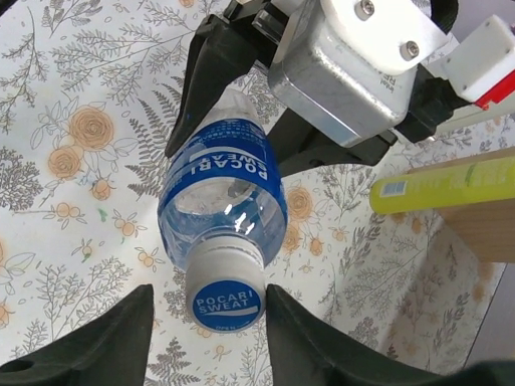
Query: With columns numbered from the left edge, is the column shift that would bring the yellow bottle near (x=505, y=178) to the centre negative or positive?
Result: negative
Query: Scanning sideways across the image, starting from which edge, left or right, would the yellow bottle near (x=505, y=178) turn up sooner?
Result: right
